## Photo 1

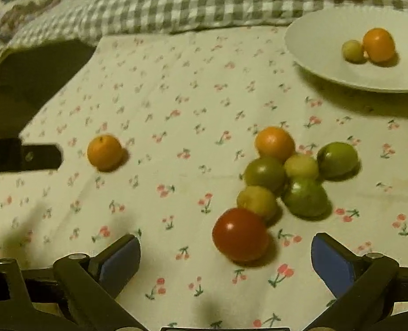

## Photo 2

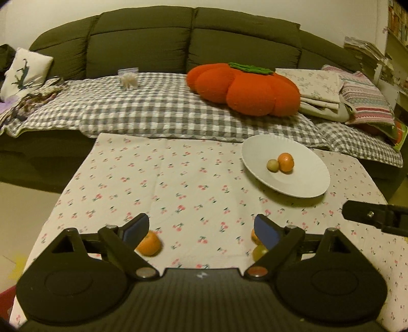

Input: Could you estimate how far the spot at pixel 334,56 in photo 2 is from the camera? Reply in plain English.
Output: 77 cm.
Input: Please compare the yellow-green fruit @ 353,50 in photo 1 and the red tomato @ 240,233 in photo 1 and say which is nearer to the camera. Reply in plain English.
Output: The red tomato, I think.
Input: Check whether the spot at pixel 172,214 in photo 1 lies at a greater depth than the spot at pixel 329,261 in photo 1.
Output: yes
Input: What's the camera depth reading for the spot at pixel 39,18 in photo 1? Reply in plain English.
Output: Roughly 74 cm.
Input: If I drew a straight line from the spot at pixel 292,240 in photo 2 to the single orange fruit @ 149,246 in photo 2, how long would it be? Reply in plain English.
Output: My estimate is 20 cm.
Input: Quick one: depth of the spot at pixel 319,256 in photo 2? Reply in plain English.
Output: Looks like 6 cm.
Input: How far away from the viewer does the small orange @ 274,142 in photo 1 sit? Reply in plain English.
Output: It's 25 cm away.
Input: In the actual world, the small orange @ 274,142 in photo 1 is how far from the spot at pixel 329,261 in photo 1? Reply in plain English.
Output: My estimate is 15 cm.
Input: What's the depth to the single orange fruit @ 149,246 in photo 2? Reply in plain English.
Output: The camera is 23 cm from the single orange fruit @ 149,246 in photo 2.
